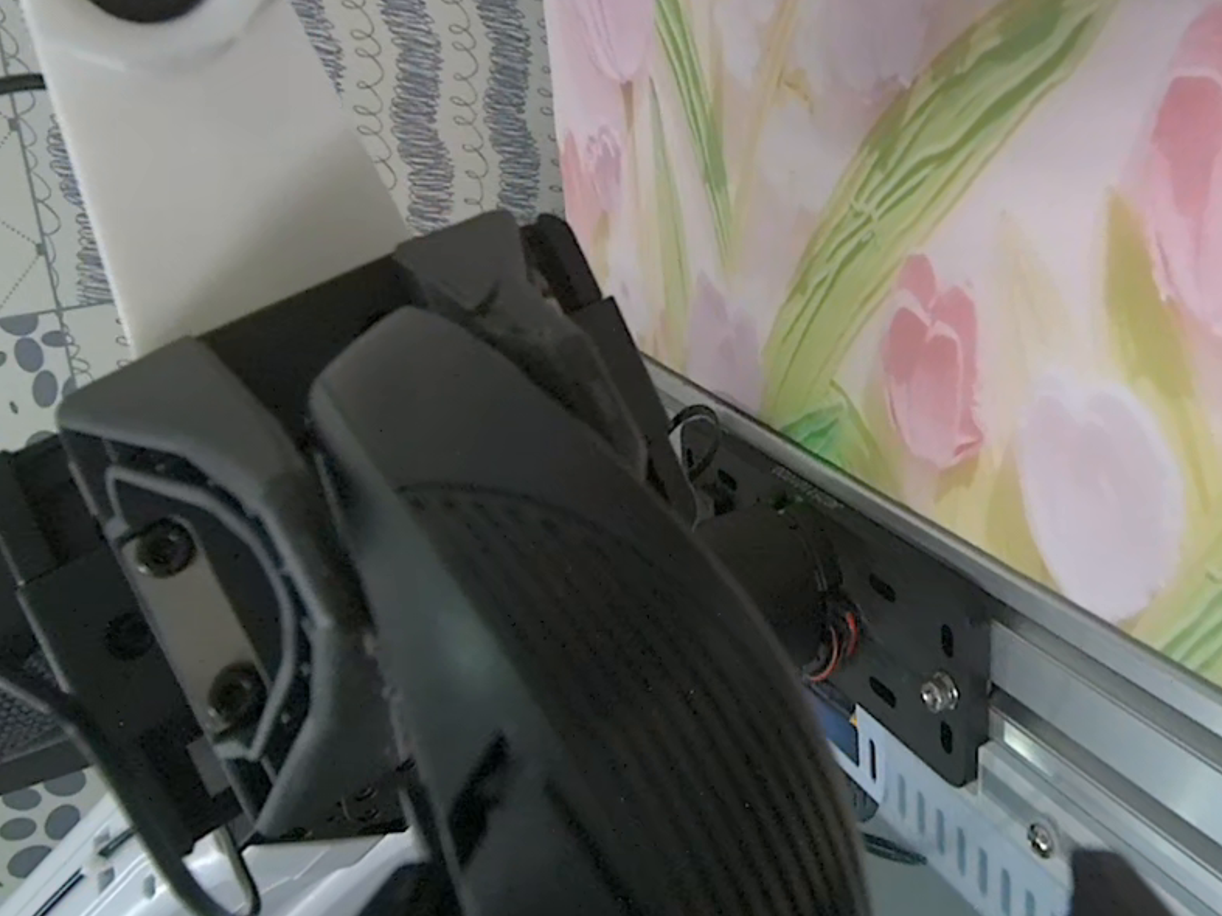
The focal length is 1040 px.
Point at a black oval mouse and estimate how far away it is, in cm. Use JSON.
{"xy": [648, 781], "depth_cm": 7.1}
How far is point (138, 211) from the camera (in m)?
0.169
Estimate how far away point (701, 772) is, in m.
0.073
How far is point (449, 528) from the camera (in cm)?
8.3
